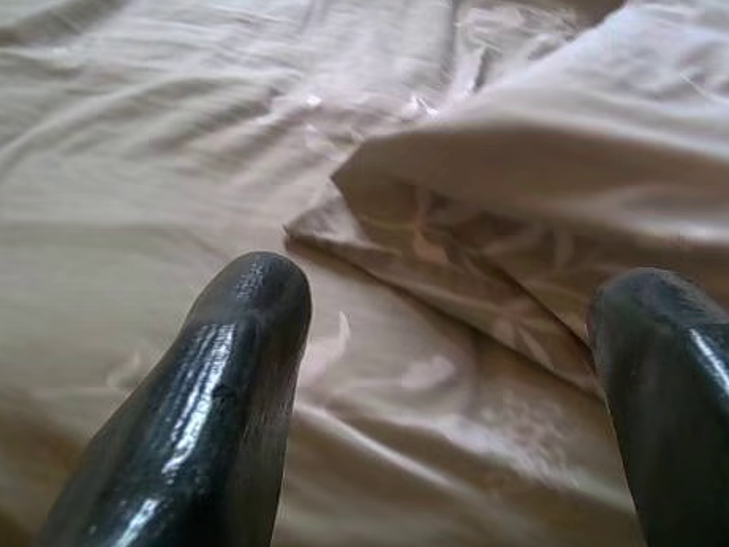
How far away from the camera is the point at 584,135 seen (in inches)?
12.39

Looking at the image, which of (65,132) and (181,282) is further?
(65,132)

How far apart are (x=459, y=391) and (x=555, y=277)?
0.080 meters

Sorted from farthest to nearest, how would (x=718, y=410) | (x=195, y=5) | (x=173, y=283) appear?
(x=195, y=5), (x=173, y=283), (x=718, y=410)

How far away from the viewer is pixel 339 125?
0.450 meters

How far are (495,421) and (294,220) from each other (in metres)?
0.165

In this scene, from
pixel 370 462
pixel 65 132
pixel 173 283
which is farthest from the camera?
pixel 65 132

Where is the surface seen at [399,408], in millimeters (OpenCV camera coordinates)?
(18, 68, 318)

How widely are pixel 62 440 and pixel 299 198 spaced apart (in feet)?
0.624

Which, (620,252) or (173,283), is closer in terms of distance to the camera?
(620,252)

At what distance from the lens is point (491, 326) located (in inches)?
13.56

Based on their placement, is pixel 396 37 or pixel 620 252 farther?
pixel 396 37

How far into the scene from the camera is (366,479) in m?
0.304

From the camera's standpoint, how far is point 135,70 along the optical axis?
0.463 metres

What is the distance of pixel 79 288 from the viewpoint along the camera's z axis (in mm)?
342

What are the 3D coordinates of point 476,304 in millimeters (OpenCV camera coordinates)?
(62, 17, 349)

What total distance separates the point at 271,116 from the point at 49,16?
7.81 inches

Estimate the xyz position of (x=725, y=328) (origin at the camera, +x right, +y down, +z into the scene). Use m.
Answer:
(0.044, 0.007, 0.074)

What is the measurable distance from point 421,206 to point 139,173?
17.7 centimetres

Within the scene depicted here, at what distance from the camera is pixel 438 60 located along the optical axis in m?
0.533

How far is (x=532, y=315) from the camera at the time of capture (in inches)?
13.45

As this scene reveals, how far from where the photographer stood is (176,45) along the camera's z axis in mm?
491

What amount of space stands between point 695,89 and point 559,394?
0.197m
